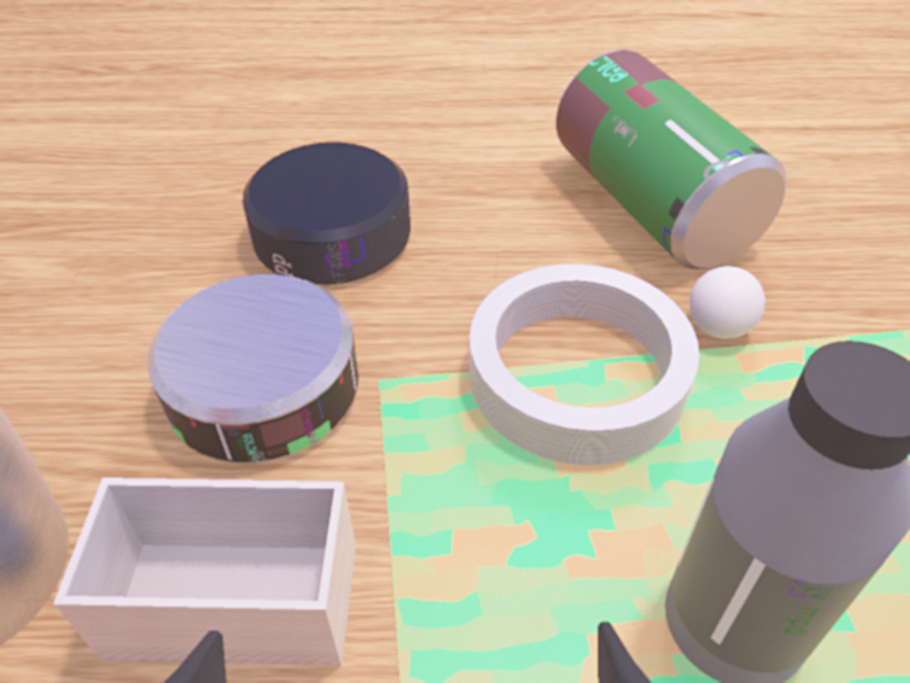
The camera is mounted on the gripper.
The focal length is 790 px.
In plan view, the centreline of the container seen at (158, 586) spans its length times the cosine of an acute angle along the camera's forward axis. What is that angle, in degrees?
approx. 88 deg
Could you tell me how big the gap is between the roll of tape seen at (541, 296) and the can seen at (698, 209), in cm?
approx. 3.0cm
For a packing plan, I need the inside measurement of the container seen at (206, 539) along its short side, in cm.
approx. 4.0cm
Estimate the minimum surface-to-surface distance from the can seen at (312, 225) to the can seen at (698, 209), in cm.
approx. 9.6cm
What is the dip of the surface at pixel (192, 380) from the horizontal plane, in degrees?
approx. 0 deg
